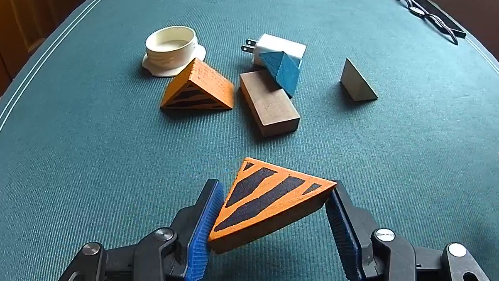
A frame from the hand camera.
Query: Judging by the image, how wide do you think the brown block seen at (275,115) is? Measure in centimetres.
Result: 3.0
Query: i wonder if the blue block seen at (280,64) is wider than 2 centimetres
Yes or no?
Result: yes
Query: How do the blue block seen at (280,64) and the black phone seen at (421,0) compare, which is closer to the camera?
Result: blue block
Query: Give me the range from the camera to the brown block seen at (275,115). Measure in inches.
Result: 7.0
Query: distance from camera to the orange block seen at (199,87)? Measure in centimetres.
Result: 17.8
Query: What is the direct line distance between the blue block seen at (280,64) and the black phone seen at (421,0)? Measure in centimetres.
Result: 47.3
